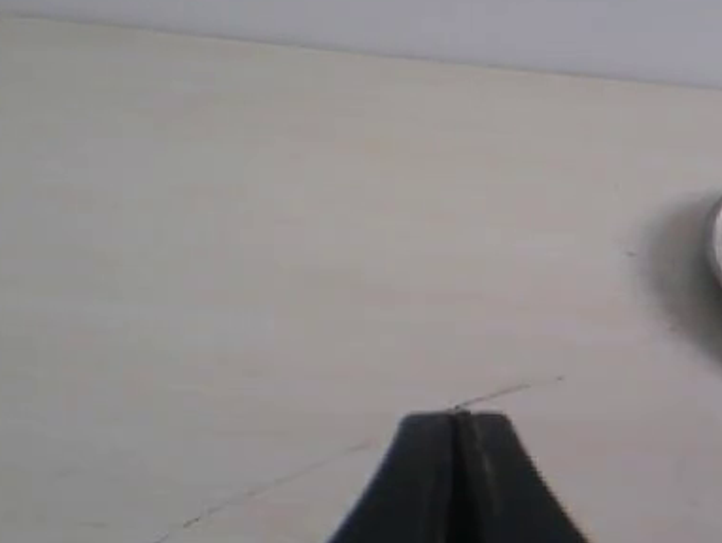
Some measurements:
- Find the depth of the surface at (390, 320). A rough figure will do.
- about 43 centimetres
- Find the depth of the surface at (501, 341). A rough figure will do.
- about 42 centimetres
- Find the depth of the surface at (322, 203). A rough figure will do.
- about 51 centimetres
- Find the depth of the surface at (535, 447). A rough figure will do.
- about 36 centimetres
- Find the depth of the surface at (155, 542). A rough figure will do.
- about 33 centimetres
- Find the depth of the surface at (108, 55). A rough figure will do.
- about 66 centimetres
